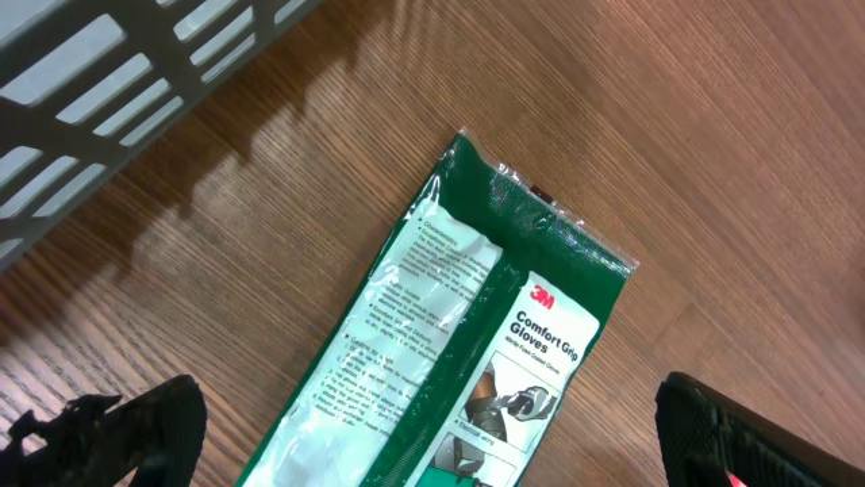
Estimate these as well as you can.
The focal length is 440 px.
Question: Measure the sideways offset of the green pack at column 473, row 338 from the jaws. (in metres) Format: JSON Count left as positive.
Answer: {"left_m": -0.021}

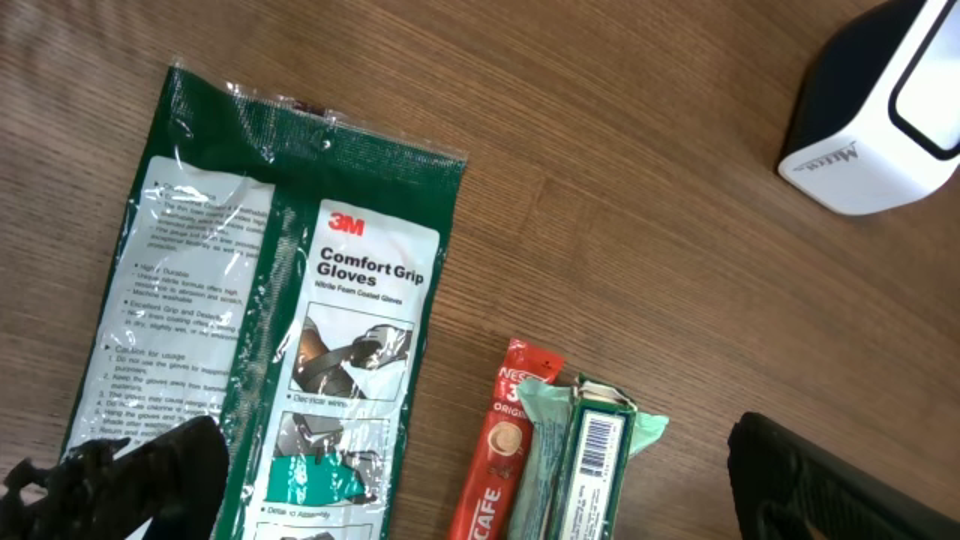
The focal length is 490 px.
Question: Measure the sideways offset of the green box at column 585, row 465 from the jaws. (in metres) Format: JSON Positive means left.
Answer: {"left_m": -0.045}

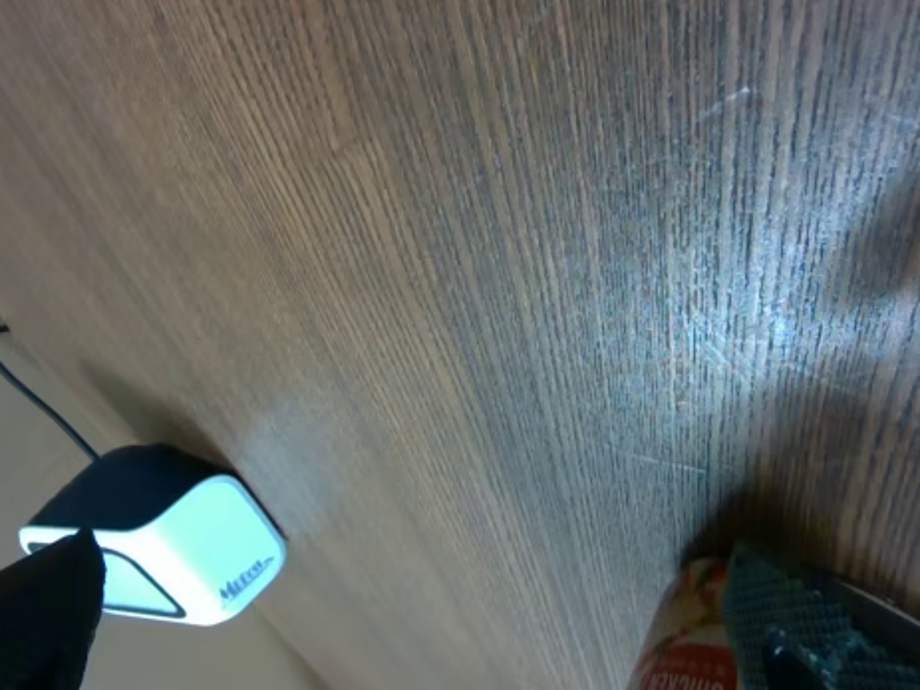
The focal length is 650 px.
Question: Measure the sideways offset of the jar at column 700, row 633 from the jaws. (in metres) Format: JSON Count left as positive.
Answer: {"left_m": -0.063}

